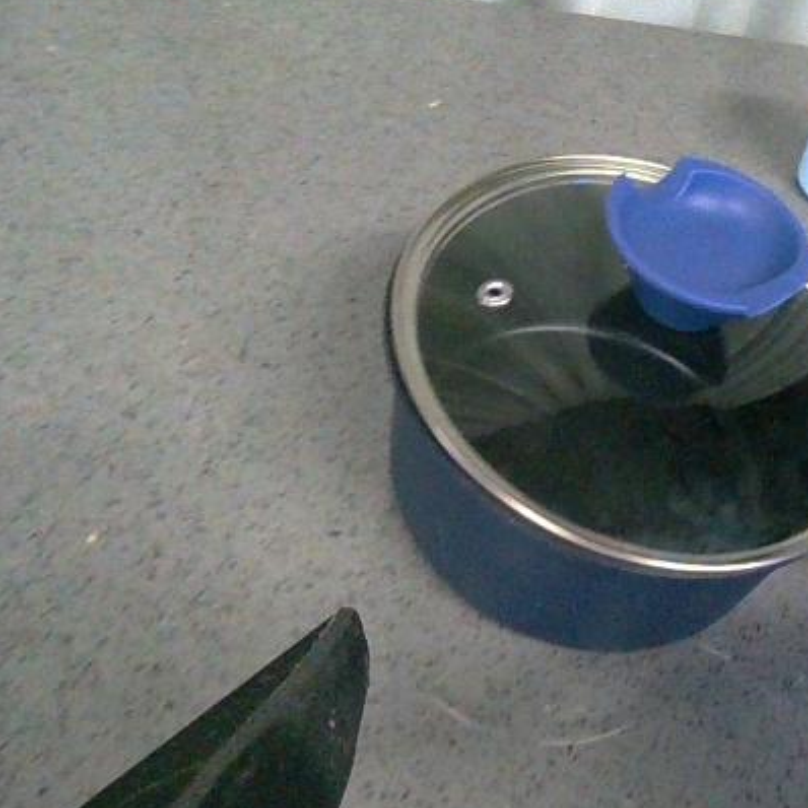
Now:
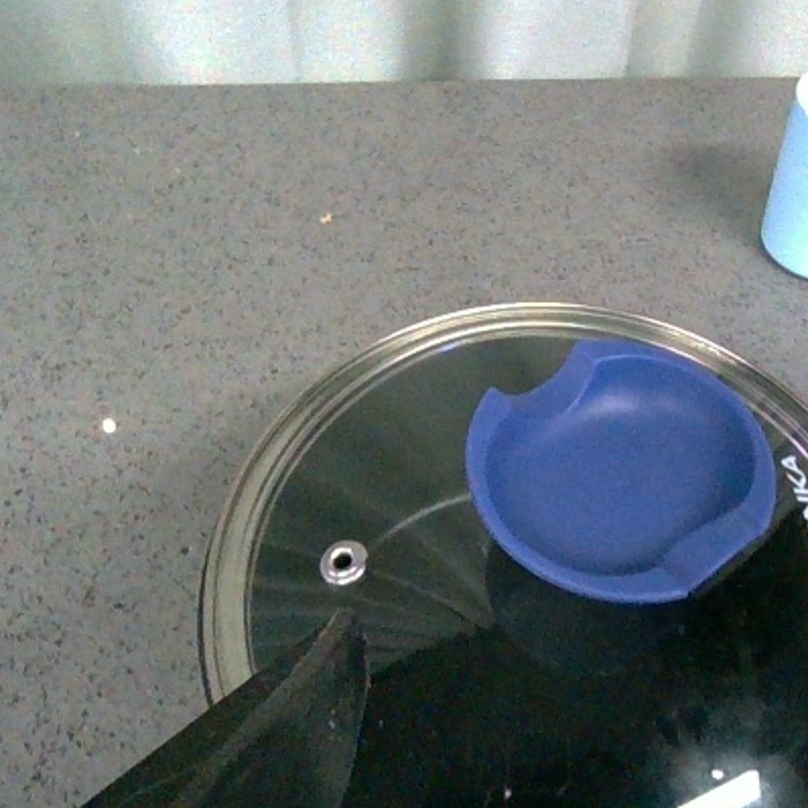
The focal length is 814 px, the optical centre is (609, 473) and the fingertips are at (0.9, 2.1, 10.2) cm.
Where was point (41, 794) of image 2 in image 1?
[209, 483]
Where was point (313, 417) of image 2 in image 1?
[474, 201]
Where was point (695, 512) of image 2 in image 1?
[756, 277]
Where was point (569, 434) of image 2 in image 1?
[674, 212]
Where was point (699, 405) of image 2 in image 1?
[761, 213]
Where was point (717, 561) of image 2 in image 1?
[770, 303]
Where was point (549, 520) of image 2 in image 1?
[661, 257]
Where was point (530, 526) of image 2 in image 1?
[650, 257]
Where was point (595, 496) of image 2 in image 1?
[690, 254]
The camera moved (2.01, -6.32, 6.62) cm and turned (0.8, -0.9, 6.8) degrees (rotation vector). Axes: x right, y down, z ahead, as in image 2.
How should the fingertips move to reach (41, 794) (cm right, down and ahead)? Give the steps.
Match in image 1: (209, 483)
Lens distortion: small
With the camera's turn undone = (209, 483) rotated by (-0.8, 0.9, -6.8) degrees = (229, 540)
Disparity in y = 540 - 794 = -254 px
Pixels from centre = 540 - 473 = 67 px
Depth = (focal length * move down - pixels from centre * move ahead) / disparity = (814 * (-6.32) - 67 * 6.62) / (-254) = (-5144.48 - 443.54) / (-254) = -5588.02 / (-254) = 22.0 cm
Right of the camera ≈ -15.6 cm
Down from the camera ≈ 8.8 cm
Offset = (right, down, depth) - fingertips = (-15.6, 8.8, 22.0) - (0.9, 2.1, 10.2) = (-16.5, 6.7, 11.8) cm
Is that point where the fingertips would close? no
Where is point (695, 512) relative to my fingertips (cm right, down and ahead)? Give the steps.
Match in image 1: (756, 277)
Lens distortion: small
With the camera's turn undone = (756, 277) rotated by (-0.8, 0.9, -6.8) degrees = (745, 272)
Disparity in y = 272 - 512 = -240 px
Pixels from centre = 272 - 473 = -201 px
Depth = (focal length * move down - pixels from centre * move ahead) / disparity = (814 * (-6.32) - (-201) * 6.62) / (-240) = (-5144.48 - (-1330.62)) / (-240) = -3813.86 / (-240) = 15.9 cm
Right of the camera = (x - centre x) * depth / focal length = (695 - 609) * 15.9 / 814 = 1.7 cm
Down from the camera = (y - centre y) * depth / focal length = (512 - 473) * 15.9 / 814 = 0.8 cm
Offset = (right, down, depth) - fingertips = (1.7, 0.8, 15.9) - (0.9, 2.1, 10.2) = (0.8, -1.3, 5.7) cm
Is that point where the fingertips would close? no
